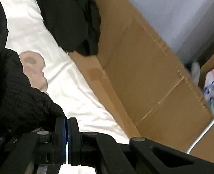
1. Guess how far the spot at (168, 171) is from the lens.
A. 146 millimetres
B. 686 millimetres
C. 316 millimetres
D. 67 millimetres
D.
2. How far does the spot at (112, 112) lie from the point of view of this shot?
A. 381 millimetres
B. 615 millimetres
B.
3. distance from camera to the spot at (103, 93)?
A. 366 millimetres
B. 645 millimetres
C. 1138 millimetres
B.
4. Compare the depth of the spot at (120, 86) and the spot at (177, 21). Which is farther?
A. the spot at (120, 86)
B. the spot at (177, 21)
A.
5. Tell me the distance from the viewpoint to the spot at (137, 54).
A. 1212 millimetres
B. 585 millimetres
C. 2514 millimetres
B.
